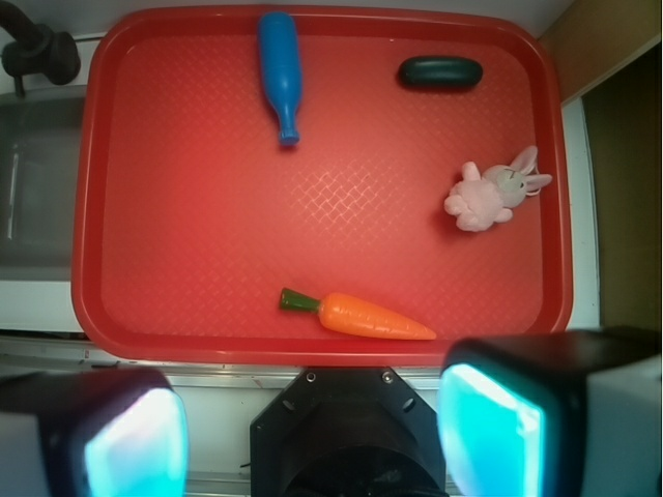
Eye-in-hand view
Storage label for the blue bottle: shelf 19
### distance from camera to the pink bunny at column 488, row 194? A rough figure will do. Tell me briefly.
26 cm, roughly.

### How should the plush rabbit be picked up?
Grip it gently around its soft body rather than pulling it by the ears.

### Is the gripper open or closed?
It is open.

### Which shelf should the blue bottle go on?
The blue bottle should go on shelf 19.

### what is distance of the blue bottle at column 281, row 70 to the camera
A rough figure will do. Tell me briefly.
Around 27 cm.

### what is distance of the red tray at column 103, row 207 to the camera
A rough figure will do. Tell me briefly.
It's 28 cm away.

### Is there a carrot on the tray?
Yes, there is a carrot on the tray.

